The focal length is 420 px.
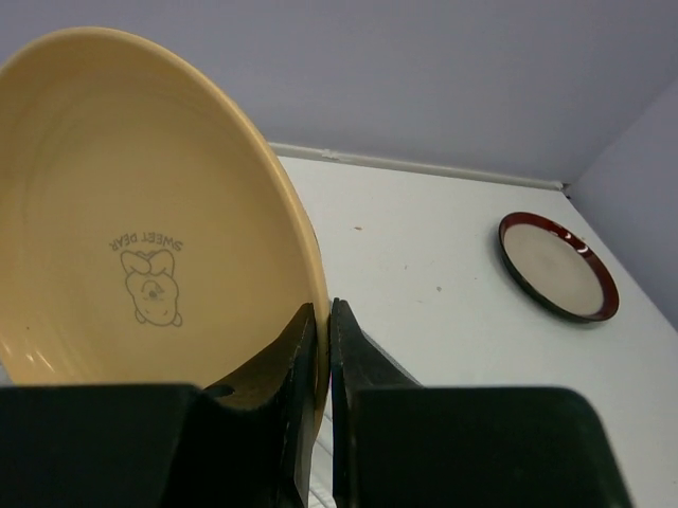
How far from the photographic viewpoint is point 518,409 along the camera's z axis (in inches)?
1.32

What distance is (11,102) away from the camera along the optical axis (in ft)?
0.55

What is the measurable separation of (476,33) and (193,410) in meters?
0.63

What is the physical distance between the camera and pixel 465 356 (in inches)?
18.18

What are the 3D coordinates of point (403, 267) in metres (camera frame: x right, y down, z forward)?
(0.077, 0.013, 0.520)

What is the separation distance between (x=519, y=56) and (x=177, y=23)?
1.500ft

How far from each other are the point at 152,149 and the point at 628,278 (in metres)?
0.78

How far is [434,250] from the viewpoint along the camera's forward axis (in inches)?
22.19

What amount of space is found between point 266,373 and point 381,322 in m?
0.38

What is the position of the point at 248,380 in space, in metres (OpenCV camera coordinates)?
(-0.018, 0.024, 0.080)

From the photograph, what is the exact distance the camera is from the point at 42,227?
7.70 inches

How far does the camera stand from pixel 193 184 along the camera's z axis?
16.1cm

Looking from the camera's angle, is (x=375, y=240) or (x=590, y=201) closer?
(x=375, y=240)

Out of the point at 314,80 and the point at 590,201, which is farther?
the point at 590,201

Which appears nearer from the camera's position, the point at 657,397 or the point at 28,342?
the point at 28,342

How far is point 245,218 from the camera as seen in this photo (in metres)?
0.15

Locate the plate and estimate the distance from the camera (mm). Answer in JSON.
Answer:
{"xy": [139, 212], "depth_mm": 175}

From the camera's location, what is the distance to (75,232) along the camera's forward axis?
0.19 metres
